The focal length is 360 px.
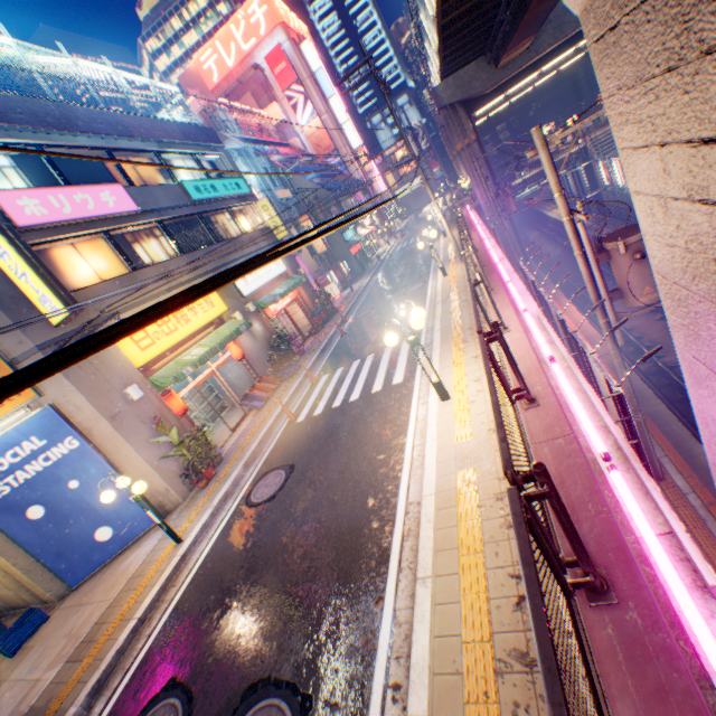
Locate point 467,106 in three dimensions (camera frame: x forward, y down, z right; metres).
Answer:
(27.14, -19.04, 8.27)

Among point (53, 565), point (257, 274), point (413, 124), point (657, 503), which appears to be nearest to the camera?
point (657, 503)

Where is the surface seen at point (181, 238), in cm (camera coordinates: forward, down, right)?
(1614, -537, -794)

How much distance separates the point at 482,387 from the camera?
7.66 metres

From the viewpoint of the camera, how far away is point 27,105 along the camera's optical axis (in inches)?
451

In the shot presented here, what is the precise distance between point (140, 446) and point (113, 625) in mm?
4409

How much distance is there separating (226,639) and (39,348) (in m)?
8.45

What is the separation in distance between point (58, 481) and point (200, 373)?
325 inches

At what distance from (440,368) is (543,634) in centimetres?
797

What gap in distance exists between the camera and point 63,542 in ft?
31.1

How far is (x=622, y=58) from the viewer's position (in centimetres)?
238

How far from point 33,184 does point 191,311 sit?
5.95 m

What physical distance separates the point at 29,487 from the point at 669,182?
13.2m

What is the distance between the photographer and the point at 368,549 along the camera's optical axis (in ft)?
19.2

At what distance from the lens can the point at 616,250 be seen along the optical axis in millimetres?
7602

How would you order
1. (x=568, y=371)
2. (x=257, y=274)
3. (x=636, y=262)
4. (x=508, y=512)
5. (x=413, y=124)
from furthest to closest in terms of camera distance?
(x=413, y=124) > (x=257, y=274) > (x=636, y=262) > (x=568, y=371) > (x=508, y=512)

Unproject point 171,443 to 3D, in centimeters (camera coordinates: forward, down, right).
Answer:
(1130, 270, -588)

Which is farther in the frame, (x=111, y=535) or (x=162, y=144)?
(x=162, y=144)

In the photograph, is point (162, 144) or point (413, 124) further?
point (413, 124)

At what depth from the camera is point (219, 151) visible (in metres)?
20.5

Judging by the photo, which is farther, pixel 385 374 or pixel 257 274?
pixel 257 274

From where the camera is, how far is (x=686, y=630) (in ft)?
9.40

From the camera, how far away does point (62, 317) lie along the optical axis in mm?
9508
